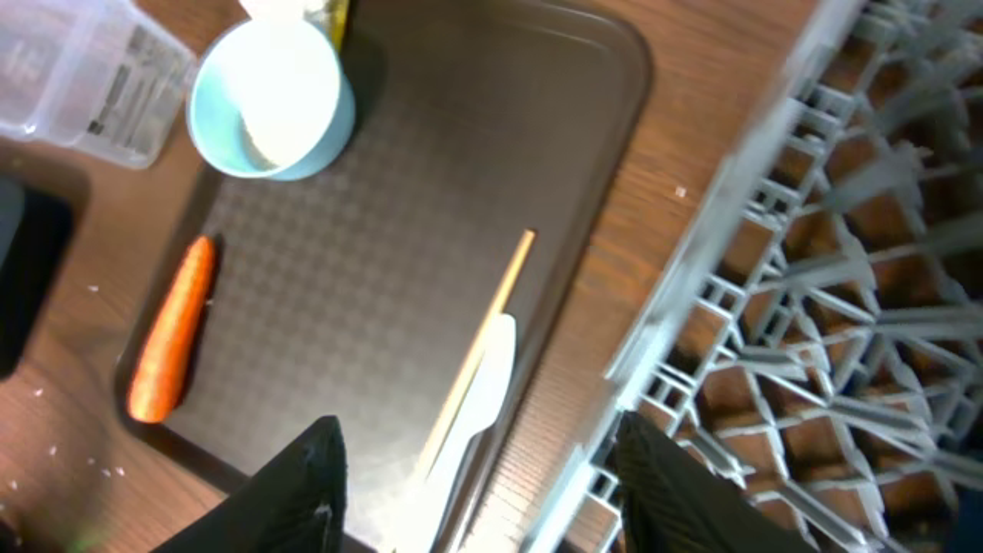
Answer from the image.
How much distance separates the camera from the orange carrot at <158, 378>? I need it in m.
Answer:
about 0.359m
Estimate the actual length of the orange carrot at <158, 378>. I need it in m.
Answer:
about 0.139m
